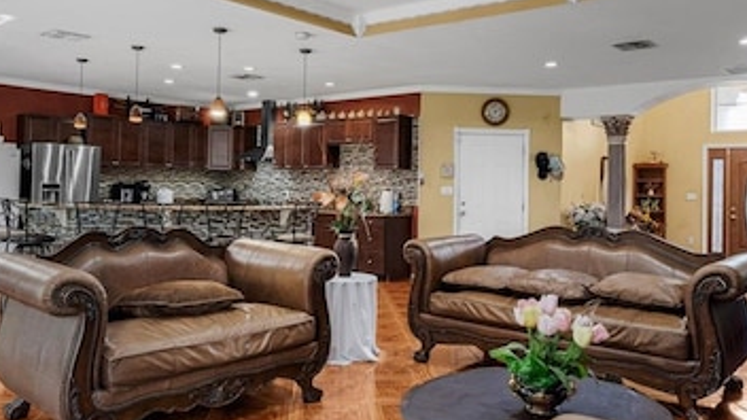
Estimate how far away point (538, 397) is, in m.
2.053
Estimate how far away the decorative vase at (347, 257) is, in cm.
425.0
